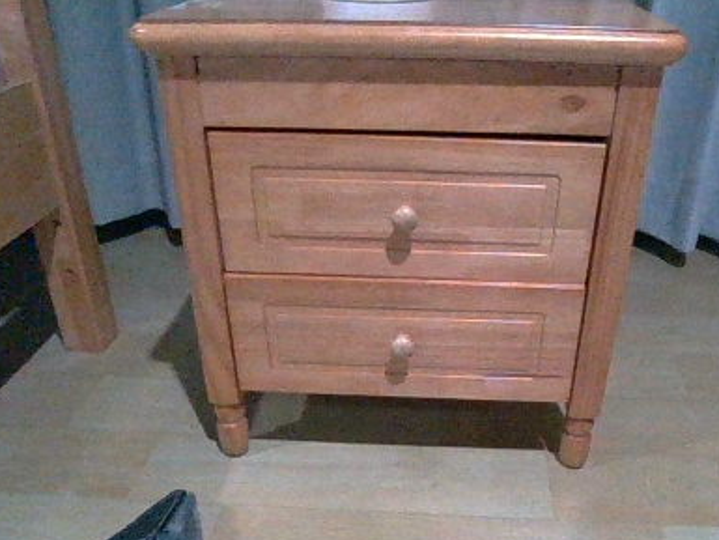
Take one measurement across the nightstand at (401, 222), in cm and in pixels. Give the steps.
Actual span ≈ 42.6 cm
Opposite edges: (184, 216), (634, 229)
Span in pixels = √((634 − 184)² + (229 − 216)²) = 450 px
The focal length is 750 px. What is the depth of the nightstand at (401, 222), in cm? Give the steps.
Distance from the camera = focal length × actual span ÷ span in pixels = 750 × 42.6 ÷ 450 = 71.0 cm
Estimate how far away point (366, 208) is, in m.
0.704
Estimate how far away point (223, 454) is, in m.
0.907
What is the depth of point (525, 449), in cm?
93.7
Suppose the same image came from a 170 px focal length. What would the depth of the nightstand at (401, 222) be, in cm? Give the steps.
Distance from the camera = focal length × actual span ÷ span in pixels = 170 × 42.6 ÷ 450 = 16.1 cm
